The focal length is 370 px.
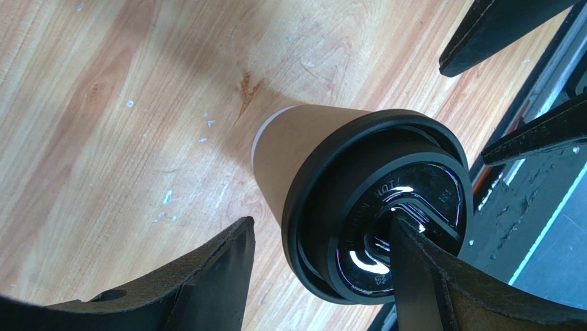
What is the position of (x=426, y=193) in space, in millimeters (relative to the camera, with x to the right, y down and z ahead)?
(52, 11, 140)

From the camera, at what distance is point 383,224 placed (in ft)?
0.45

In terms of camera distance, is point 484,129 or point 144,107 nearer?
point 144,107

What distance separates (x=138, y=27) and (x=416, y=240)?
159 mm

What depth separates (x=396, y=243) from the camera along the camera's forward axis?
0.13m

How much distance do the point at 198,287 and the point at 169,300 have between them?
0.040 feet

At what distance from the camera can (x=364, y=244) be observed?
0.447 feet

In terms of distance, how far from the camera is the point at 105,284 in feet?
0.70

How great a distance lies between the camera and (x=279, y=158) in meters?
0.17

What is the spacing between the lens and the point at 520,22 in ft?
0.38

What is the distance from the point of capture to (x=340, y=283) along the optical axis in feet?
0.45

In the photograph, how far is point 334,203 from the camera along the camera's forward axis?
12.8 cm

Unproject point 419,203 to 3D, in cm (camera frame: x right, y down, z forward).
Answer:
(4.9, 1.5, 13.9)

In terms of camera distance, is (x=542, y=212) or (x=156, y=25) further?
(x=542, y=212)

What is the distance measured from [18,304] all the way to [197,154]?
17.4 cm

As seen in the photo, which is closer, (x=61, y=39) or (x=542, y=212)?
(x=61, y=39)

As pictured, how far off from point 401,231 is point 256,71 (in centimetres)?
12.9

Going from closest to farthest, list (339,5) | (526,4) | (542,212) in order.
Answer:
(526,4)
(339,5)
(542,212)

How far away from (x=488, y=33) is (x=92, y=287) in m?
0.23

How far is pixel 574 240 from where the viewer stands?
41.9 centimetres

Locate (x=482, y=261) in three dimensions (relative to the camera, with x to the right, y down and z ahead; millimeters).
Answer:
(192, 97, 353)

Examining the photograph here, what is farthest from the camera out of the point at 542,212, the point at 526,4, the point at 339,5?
the point at 542,212

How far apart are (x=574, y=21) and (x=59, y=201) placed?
1.343 feet
